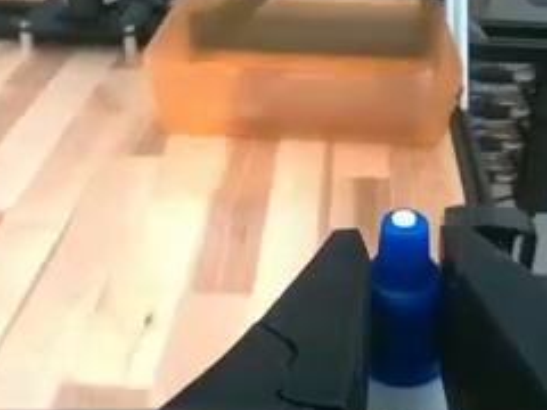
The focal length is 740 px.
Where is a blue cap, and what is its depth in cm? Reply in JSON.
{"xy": [404, 272], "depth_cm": 9.7}
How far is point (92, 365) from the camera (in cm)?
39.2
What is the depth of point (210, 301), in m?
0.440
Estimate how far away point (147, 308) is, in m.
0.432
